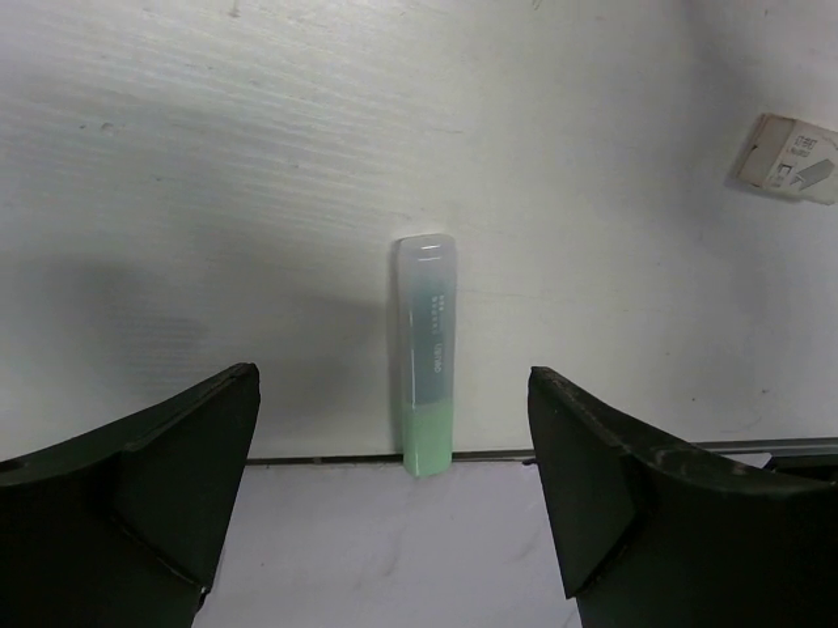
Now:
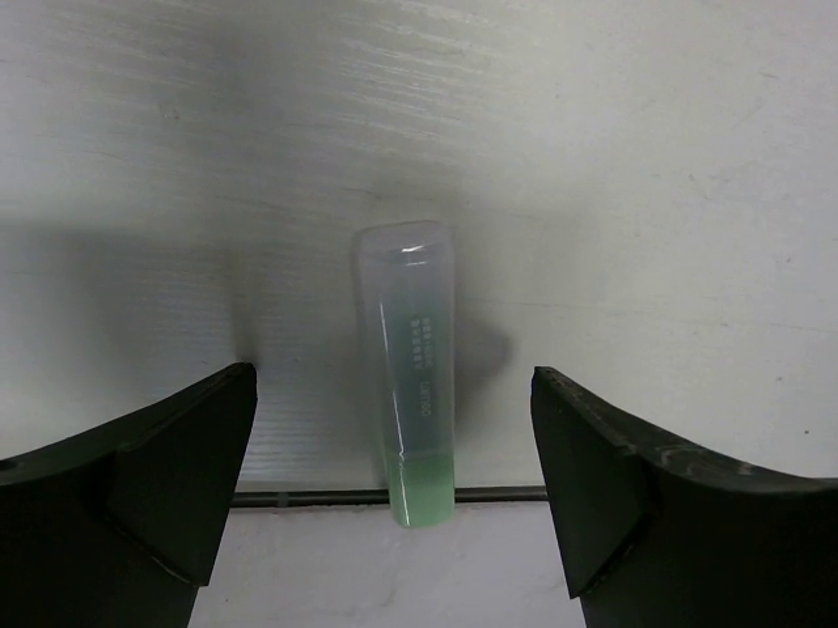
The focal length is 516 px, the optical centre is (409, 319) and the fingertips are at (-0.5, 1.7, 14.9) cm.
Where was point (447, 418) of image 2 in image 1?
[449, 375]
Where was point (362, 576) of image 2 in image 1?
[373, 537]
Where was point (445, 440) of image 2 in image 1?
[449, 393]
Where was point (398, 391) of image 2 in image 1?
[415, 352]
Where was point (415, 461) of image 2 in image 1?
[424, 410]
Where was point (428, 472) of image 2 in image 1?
[434, 421]
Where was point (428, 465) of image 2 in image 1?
[435, 413]
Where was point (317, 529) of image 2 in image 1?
[343, 485]
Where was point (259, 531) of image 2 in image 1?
[298, 489]
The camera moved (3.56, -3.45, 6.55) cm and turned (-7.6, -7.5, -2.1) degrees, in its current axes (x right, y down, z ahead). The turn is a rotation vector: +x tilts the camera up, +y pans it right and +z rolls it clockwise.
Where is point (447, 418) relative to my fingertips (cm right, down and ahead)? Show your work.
Match in image 1: (449, 375)
Lens distortion: small
Without the rotation = (449, 375) rotated by (7.6, 7.5, 2.1) degrees = (517, 309)
Shift in y = 309 - 418 = -109 px
Pixels from centre = 309 - 319 = -10 px
Depth = (focal length * move down - pixels from centre * move ahead) / shift = (516 * (-3.45) - (-10) * 6.55) / (-109) = (-1780.2 - (-65.5)) / (-109) = -1714.7 / (-109) = 15.7 cm
Right of the camera = (x - centre x) * depth / focal length = (447 - 409) * 15.7 / 516 = 1.2 cm
Down from the camera = (y - centre y) * depth / focal length = (418 - 319) * 15.7 / 516 = 3.0 cm
Offset = (right, down, depth) - fingertips = (1.2, 3.0, 15.7) - (-0.5, 1.7, 14.9) = (1.7, 1.3, 0.8) cm
Between the fingers? maybe
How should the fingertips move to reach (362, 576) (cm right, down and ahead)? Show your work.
Match in image 1: (373, 537)
Lens distortion: small
Without the rotation = (373, 537) rotated by (7.6, 7.5, 2.1) degrees = (434, 460)
Shift in y = 460 - 576 = -116 px
Pixels from centre = 460 - 319 = 141 px
Depth = (focal length * move down - pixels from centre * move ahead) / shift = (516 * (-3.45) - 141 * 6.55) / (-116) = (-1780.2 - 923.55) / (-116) = -2703.75 / (-116) = 23.3 cm
Right of the camera = (x - centre x) * depth / focal length = (362 - 409) * 23.3 / 516 = -2.1 cm
Down from the camera = (y - centre y) * depth / focal length = (576 - 319) * 23.3 / 516 = 11.6 cm
Offset = (right, down, depth) - fingertips = (-2.1, 11.6, 23.3) - (-0.5, 1.7, 14.9) = (-1.6, 9.9, 8.4) cm
Between the fingers? no
